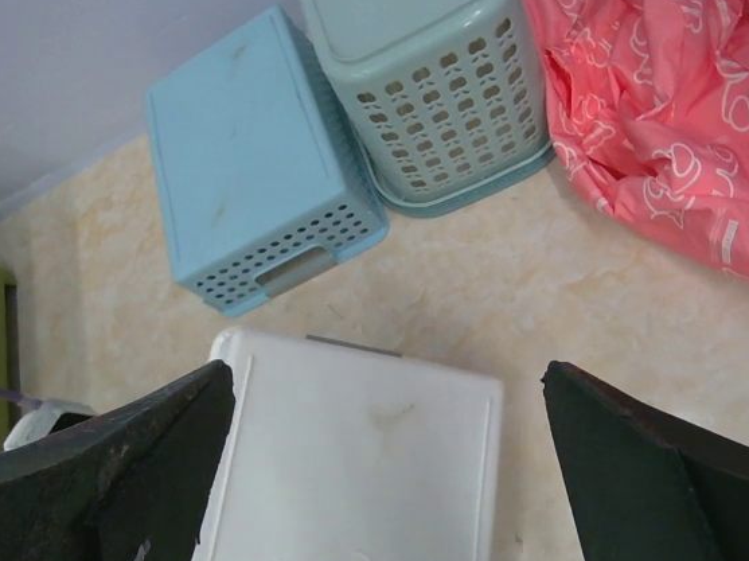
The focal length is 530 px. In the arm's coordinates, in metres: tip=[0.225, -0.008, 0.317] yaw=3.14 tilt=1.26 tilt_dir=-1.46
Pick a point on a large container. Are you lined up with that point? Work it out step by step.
Large container: at (429, 59)
Spot straight below the gripper: (529, 455)
Error right in the image ≈ -0.026 m
Error up in the image ≈ 0.259 m
Image right, in the arm's axes = (cos(yaw), sin(yaw)) = (cos(3.14), sin(3.14)) = (-1.000, 0.002)
Image up, in the arm's axes = (-sin(yaw), cos(yaw)) = (-0.002, -1.000)
Move = error right * image right + error up * image up = -0.026 * (-1.000, 0.002) + 0.259 * (-0.002, -1.000) = (0.025, -0.259) m
Target = tip + move = (0.225, -0.008) + (0.025, -0.259) = (0.250, -0.267) m
Distance to move = sqrt(0.025^2 + (-0.259)^2) = 0.260 m
Lined up (within 0.02 m)? 0.260 >= 0.02, so no
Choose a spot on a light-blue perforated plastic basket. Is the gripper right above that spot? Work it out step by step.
Light-blue perforated plastic basket: at (268, 199)
Spot straight below the gripper: (529, 455)
Error right in the image ≈ -0.204 m
Error up in the image ≈ 0.224 m
Image right, in the arm's axes = (cos(yaw), sin(yaw)) = (cos(3.14), sin(3.14)) = (-1.000, 0.002)
Image up, in the arm's axes = (-sin(yaw), cos(yaw)) = (-0.002, -1.000)
Move = error right * image right + error up * image up = -0.204 * (-1.000, 0.002) + 0.224 * (-0.002, -1.000) = (0.204, -0.224) m
Target = tip + move = (0.225, -0.008) + (0.204, -0.224) = (0.429, -0.232) m
Distance to move = sqrt(0.204^2 + (-0.224)^2) = 0.303 m
Lined up (within 0.02 m)? 0.303 >= 0.02, so no
